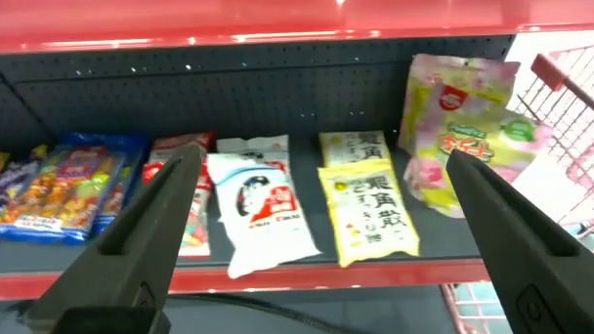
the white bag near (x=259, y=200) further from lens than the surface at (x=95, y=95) nope
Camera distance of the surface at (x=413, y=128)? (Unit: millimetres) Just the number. 497
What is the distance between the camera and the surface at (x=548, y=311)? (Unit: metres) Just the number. 0.074
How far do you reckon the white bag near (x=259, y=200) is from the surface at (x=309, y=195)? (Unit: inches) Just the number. 3.5
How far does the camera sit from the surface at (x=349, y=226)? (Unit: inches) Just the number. 17.4
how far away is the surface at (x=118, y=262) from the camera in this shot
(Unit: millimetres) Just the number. 76
